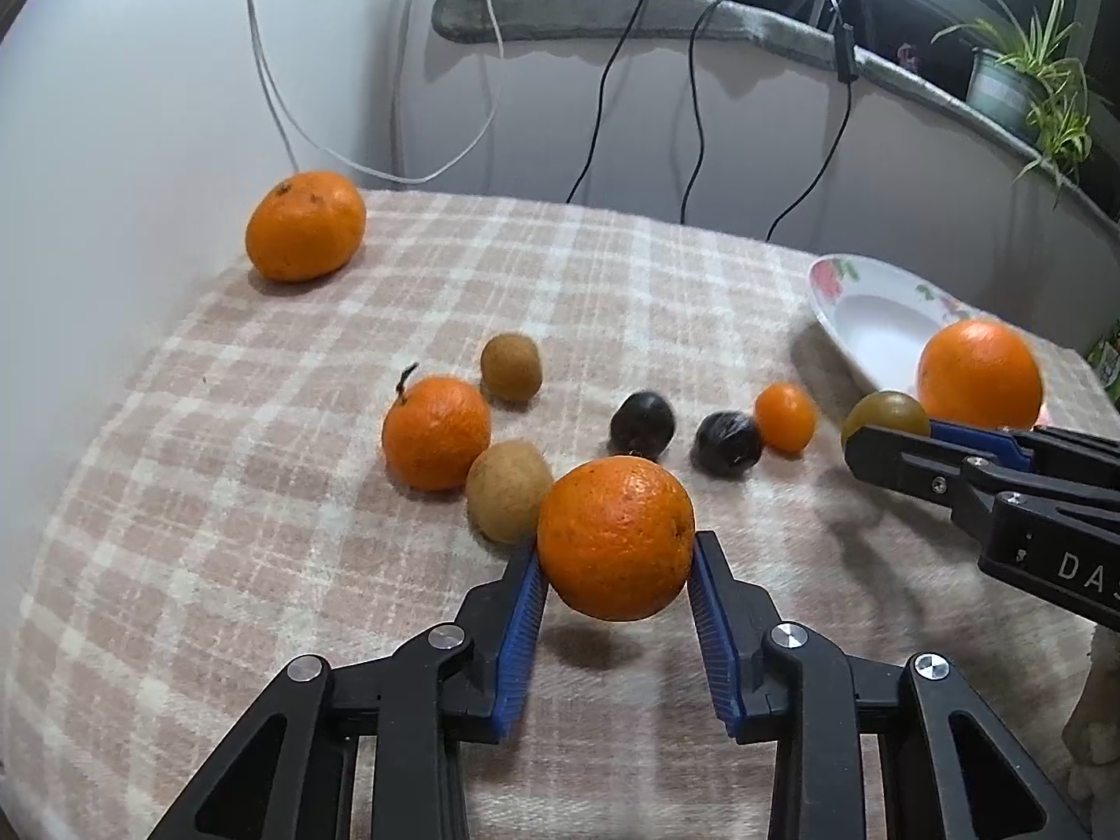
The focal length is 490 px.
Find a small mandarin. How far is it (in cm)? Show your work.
Position in the image: (785, 416)
Opposite edges: (756, 398), (812, 438)
Apparent size = sqrt((812 - 756)^2 + (438 - 398)^2) = 69 px
Actual size ≈ 2.8 cm
Distance = focal length * actual size / apparent size = 490 * 2.8 / 69 = 19.9 cm
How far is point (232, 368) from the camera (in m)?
0.168
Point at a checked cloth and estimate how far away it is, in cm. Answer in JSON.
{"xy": [233, 448], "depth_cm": 13.9}
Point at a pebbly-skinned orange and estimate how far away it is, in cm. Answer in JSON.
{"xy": [616, 539], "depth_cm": 9.5}
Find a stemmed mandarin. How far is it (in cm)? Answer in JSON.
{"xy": [435, 433], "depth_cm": 13.5}
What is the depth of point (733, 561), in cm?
14.9
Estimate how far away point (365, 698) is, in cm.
6.2
